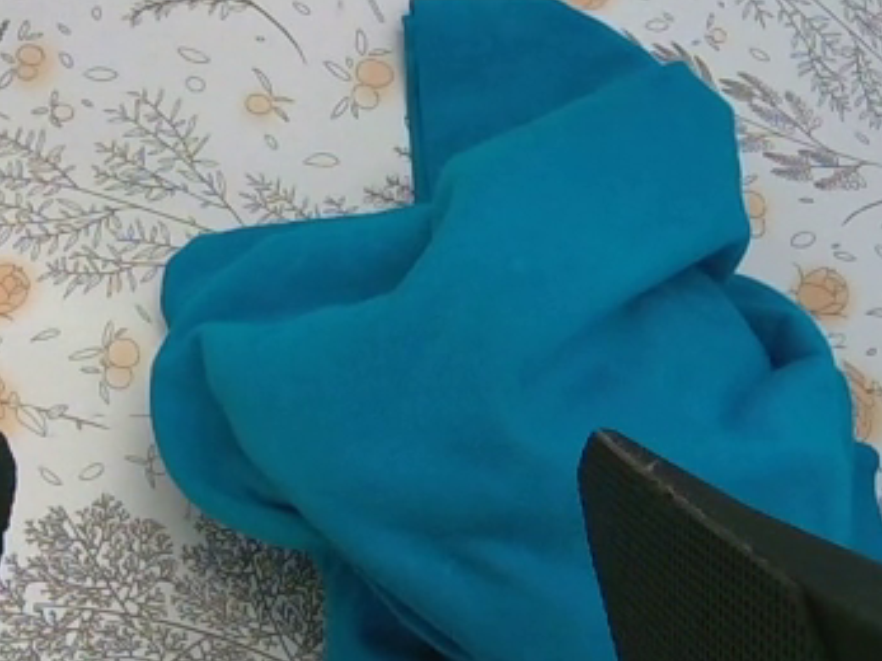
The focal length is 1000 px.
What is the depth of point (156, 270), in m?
0.32
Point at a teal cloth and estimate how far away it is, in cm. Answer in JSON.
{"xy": [385, 390], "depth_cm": 21.2}
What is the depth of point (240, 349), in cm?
23.4
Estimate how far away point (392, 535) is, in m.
0.21
